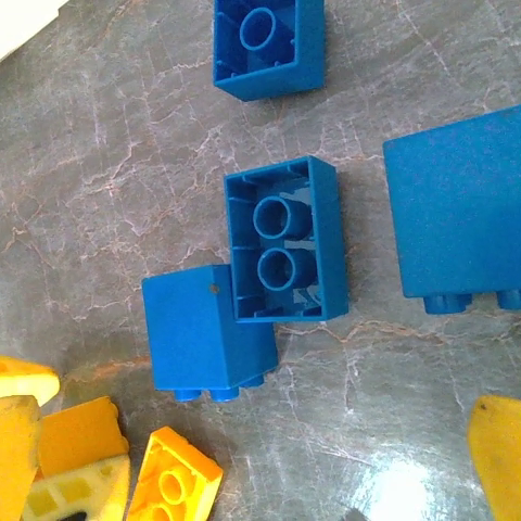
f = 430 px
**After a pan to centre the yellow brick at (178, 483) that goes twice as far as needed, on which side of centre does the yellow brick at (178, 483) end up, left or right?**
Right.

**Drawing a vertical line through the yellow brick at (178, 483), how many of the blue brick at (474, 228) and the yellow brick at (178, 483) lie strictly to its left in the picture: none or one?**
None.

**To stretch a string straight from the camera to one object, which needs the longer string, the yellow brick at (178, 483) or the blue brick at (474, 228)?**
The yellow brick.

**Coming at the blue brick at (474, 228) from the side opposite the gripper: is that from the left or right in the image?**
Right.

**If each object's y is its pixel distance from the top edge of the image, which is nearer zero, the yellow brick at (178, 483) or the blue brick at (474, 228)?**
The blue brick.

